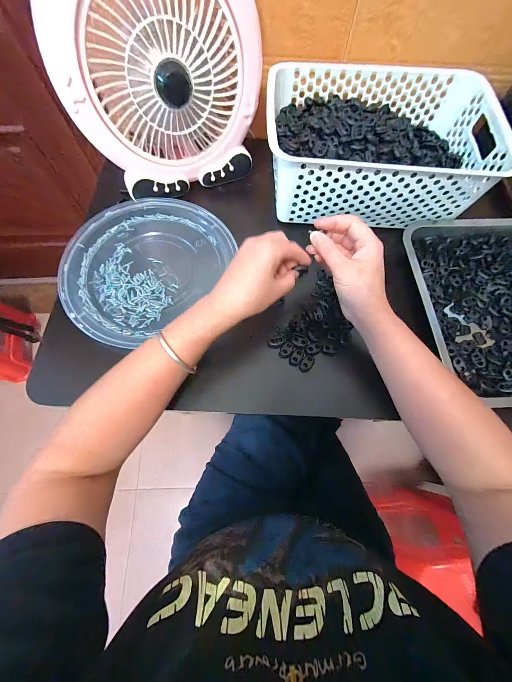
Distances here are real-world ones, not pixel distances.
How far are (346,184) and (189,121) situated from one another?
9.07 inches

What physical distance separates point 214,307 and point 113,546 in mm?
1039

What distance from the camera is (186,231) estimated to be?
400 mm

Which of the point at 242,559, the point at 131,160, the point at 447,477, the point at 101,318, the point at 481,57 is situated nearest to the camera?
the point at 242,559

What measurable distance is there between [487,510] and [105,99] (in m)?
0.603

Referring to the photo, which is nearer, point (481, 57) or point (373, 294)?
point (373, 294)

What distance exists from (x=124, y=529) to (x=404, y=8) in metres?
1.411

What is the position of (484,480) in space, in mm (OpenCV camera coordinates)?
(217, 133, 249)

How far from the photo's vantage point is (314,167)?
323mm

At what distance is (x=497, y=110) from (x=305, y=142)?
0.263 metres

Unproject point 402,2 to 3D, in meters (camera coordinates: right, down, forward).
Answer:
(0.210, -0.486, 0.376)

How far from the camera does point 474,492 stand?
0.834 feet

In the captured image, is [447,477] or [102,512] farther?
[447,477]

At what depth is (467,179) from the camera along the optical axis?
12.98 inches

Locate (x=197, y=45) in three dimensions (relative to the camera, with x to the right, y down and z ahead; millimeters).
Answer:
(-68, -348, 308)

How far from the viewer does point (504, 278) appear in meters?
0.377

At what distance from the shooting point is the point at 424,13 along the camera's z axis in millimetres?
388

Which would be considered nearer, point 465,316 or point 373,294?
point 373,294

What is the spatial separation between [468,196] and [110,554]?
4.215 ft

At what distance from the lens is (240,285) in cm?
26.1

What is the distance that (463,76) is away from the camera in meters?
0.394

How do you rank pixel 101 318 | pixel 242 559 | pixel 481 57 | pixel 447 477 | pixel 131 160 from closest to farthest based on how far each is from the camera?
pixel 242 559 < pixel 447 477 < pixel 101 318 < pixel 131 160 < pixel 481 57

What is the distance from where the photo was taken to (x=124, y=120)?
335 millimetres
